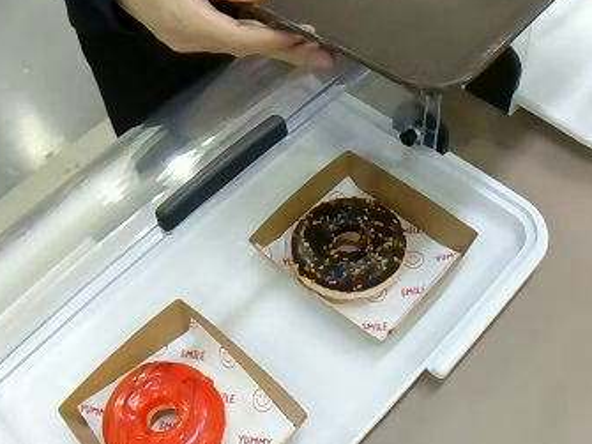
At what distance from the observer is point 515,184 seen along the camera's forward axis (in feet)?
1.892

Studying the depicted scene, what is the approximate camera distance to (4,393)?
1.574 feet

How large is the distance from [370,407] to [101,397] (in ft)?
0.672

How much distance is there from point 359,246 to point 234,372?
14.0 cm

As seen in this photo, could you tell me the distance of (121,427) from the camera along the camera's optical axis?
0.425m

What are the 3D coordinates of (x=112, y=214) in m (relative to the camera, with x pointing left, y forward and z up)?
(0.103, 0.349, 0.005)

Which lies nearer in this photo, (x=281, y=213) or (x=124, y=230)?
(x=124, y=230)

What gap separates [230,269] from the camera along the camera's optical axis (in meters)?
0.529

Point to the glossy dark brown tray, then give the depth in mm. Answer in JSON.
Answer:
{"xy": [405, 6], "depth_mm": 405}

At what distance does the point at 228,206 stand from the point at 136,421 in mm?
216

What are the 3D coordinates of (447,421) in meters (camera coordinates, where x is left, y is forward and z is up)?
(-0.114, 0.452, -0.148)

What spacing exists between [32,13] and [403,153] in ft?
6.950

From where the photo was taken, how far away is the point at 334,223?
0.527 metres

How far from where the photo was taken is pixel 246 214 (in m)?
0.562

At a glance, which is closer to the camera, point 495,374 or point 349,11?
point 349,11

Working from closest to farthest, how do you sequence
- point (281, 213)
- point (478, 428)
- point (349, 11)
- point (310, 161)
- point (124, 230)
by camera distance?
point (124, 230) < point (349, 11) < point (478, 428) < point (281, 213) < point (310, 161)

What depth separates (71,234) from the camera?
1.135 feet

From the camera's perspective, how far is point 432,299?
0.503 metres
